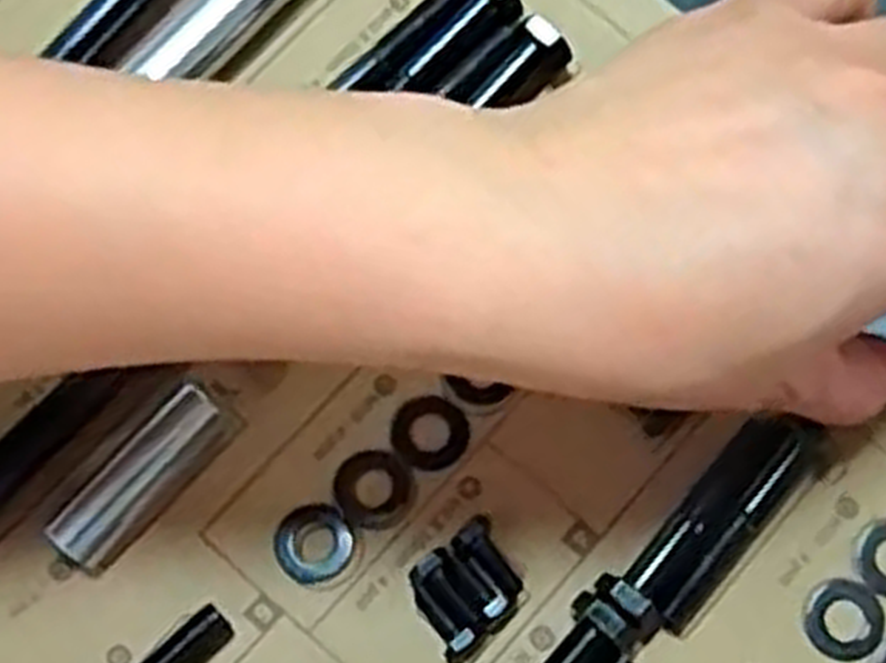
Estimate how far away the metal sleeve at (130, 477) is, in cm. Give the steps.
Opposite edges: (217, 400), (65, 561)
Physical span ~ 5.5 cm
Span in pixels = sqrt((217 - 65)**2 + (561 - 400)**2) = 221 px
Focal length ~ 1250 px
Depth = focal length * physical span / span in pixels = 1250 * 5.5 / 221 = 31.1 cm
